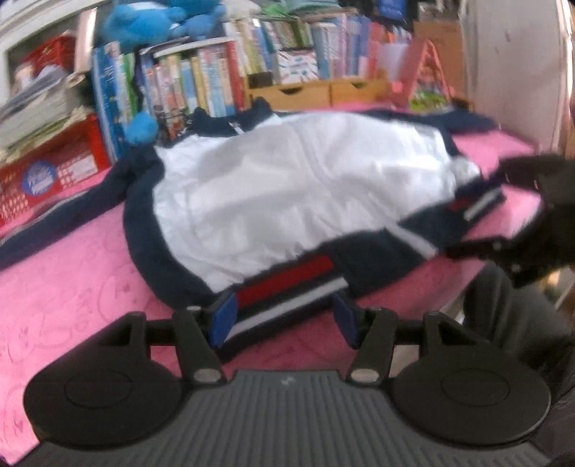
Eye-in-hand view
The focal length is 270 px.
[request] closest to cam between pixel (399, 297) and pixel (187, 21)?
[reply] Pixel (399, 297), it seems.
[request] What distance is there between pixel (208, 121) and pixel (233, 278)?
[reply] The distance is about 42.8 cm.
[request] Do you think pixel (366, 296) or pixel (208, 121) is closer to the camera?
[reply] Pixel (366, 296) is closest.
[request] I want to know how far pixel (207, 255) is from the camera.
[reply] Depth: 19.9 cm.
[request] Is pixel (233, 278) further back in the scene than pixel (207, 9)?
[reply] no
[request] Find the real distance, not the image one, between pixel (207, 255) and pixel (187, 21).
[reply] approx 63.2 cm
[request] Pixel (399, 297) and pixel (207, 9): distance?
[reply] 72.1 cm
